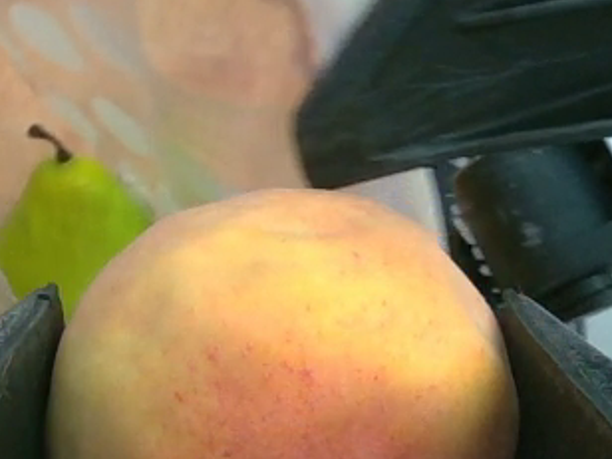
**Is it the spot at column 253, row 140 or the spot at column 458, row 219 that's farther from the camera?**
the spot at column 458, row 219

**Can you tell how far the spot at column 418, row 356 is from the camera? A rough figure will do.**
11 cm

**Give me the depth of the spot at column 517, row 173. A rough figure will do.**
38 cm

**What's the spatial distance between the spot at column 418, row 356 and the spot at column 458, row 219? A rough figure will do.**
34 cm

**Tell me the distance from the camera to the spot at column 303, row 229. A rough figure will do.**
12 cm

